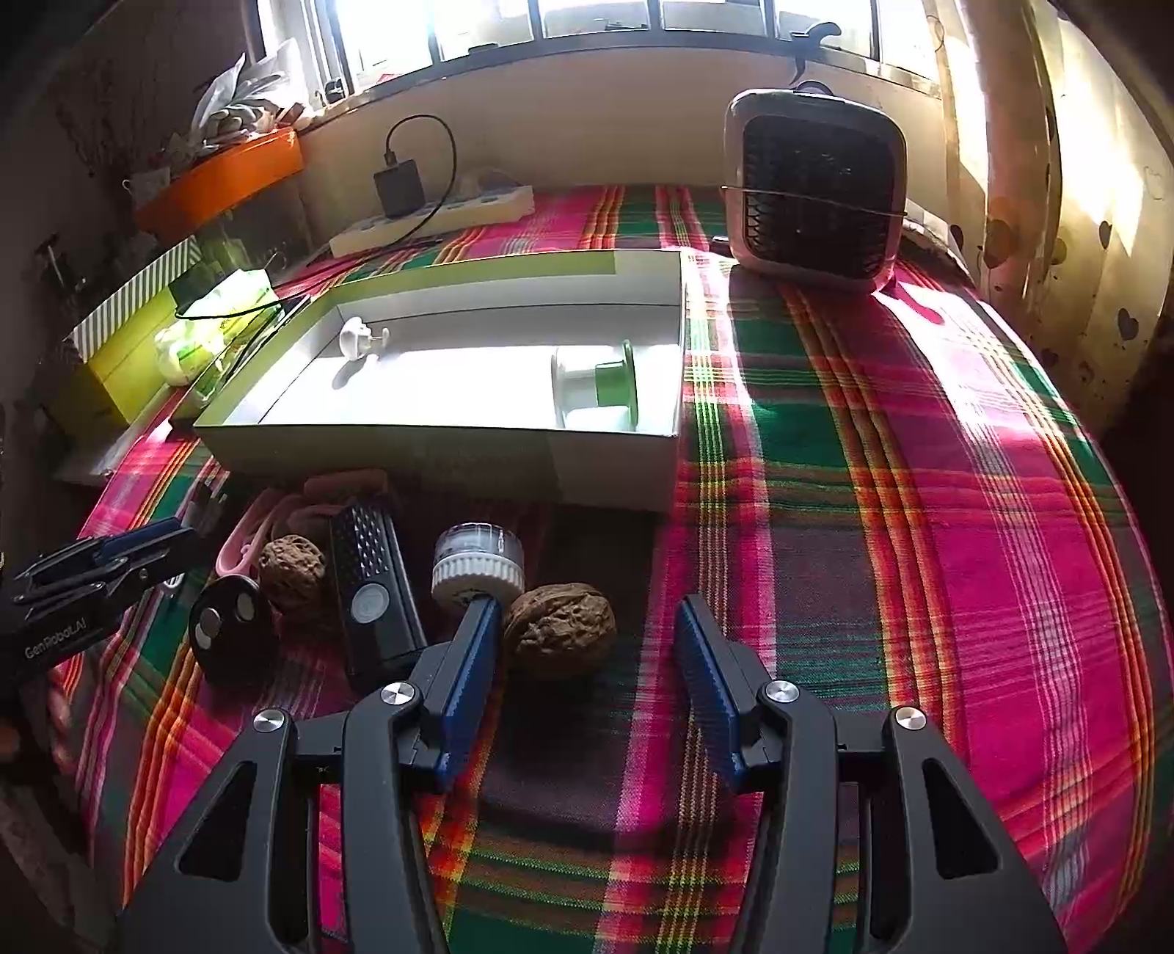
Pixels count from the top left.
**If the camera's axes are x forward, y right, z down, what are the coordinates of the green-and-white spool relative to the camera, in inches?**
6.3, 0.2, -1.5

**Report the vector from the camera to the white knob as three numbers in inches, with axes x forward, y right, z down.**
9.4, -5.3, -3.6

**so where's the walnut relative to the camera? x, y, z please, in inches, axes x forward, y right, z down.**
4.2, -0.2, 1.3

